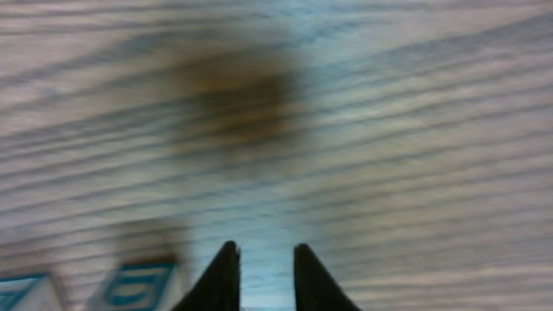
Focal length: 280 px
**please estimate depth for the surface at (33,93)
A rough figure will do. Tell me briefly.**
Maybe 4 inches.

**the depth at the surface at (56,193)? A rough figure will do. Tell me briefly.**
The depth is 5 inches.

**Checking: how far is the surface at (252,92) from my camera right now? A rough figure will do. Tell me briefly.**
Looks like 4 inches.

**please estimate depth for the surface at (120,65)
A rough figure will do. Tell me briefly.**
The depth is 4 inches.

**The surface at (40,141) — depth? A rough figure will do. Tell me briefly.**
Depth: 4 inches.

